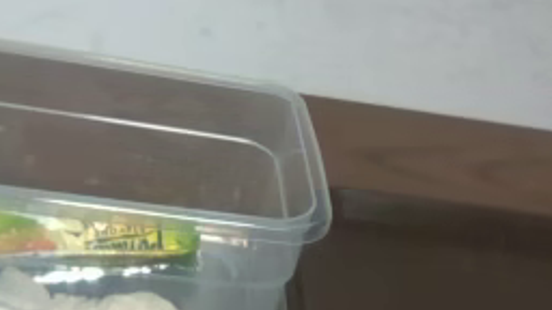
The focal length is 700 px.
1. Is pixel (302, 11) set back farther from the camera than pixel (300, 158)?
yep
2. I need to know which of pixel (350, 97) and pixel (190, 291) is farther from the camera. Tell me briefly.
From the camera's viewpoint, the farther of pixel (350, 97) and pixel (190, 291) is pixel (350, 97).
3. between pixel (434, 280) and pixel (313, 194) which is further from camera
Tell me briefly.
Comparing how far pixel (434, 280) and pixel (313, 194) are from the camera, the farther is pixel (434, 280).
